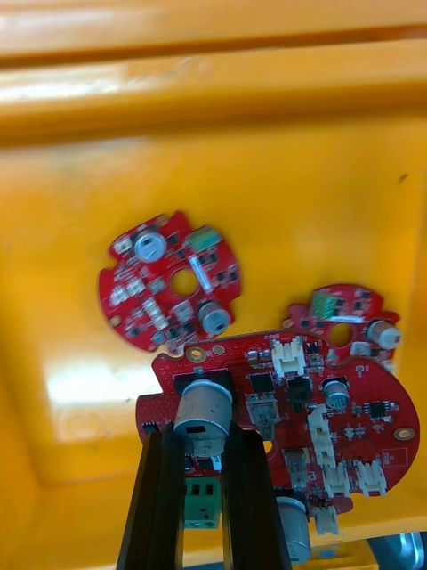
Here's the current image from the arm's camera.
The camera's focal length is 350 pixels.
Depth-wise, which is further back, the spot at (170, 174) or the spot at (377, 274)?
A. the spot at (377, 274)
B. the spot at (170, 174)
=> A. the spot at (377, 274)
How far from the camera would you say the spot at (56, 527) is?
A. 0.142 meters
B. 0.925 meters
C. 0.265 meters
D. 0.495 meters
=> C. 0.265 meters
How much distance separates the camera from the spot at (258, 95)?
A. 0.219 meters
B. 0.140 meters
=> B. 0.140 meters
